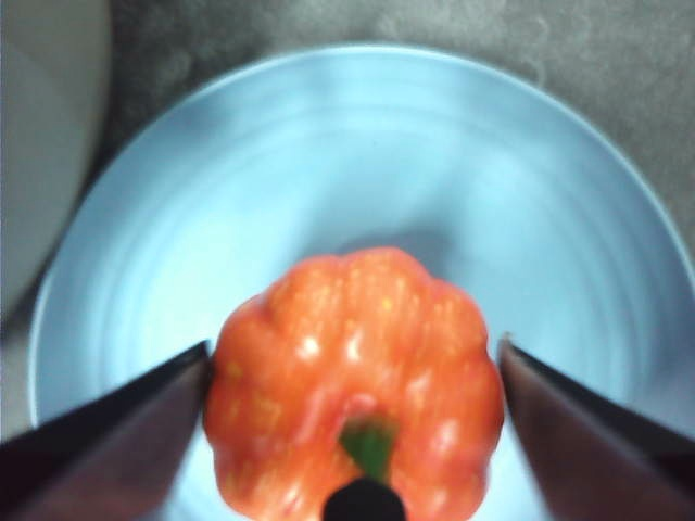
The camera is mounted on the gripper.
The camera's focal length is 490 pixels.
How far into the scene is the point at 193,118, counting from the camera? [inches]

Depth: 6.0 inches.

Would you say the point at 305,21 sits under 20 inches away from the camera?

yes

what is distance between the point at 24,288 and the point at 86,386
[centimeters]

Estimated: 3.8 centimeters.

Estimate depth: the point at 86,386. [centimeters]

Somewhere near 16.3 centimeters.

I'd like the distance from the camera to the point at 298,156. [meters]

The depth is 0.169 meters.

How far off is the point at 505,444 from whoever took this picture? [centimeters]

I'd estimate 16.7 centimeters.

